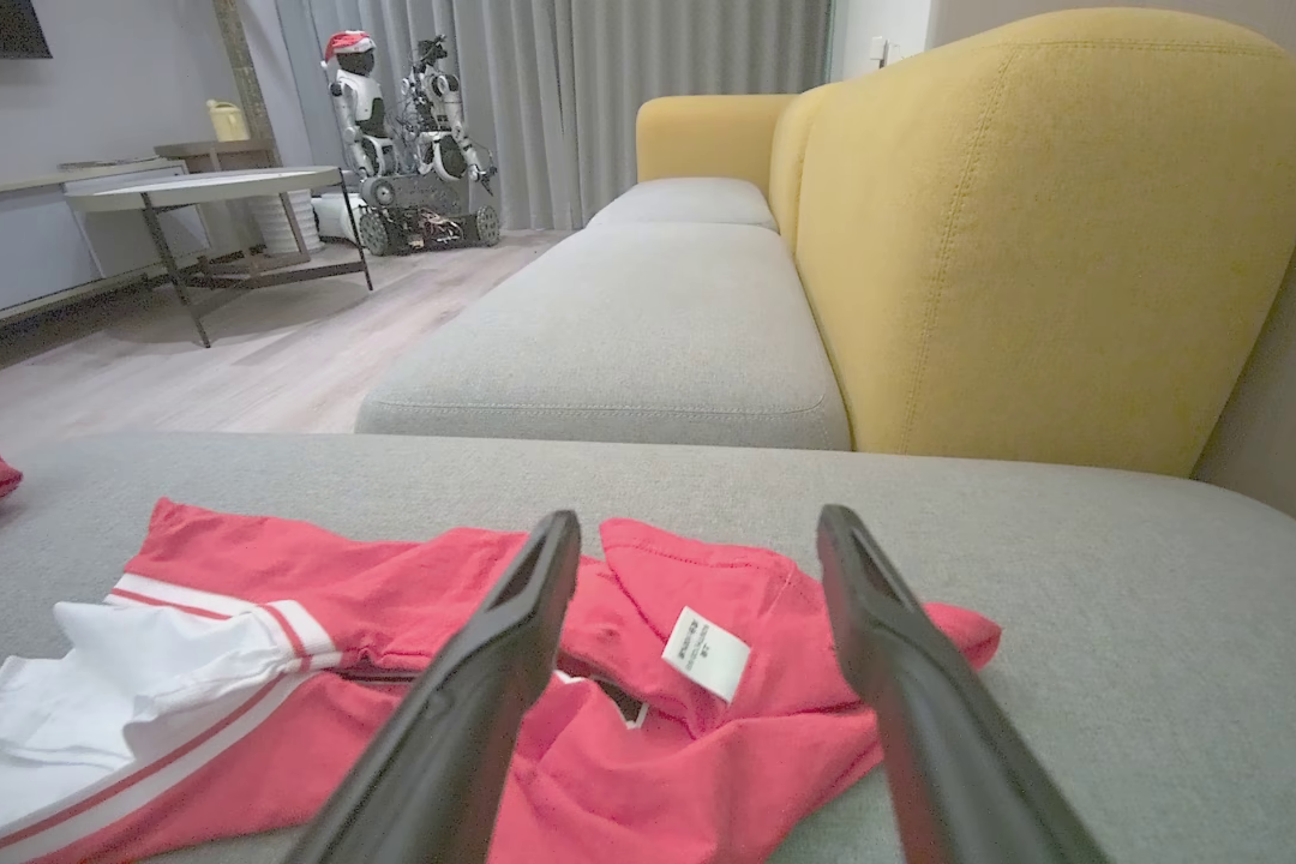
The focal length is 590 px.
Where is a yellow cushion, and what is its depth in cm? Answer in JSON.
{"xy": [1060, 169], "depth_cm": 43.0}
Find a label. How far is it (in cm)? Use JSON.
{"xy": [703, 652], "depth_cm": 22.7}
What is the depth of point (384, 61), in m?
3.220
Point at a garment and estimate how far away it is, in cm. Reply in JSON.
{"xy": [169, 739], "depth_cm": 21.6}
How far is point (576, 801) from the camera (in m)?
0.186
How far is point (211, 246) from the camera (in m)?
2.626
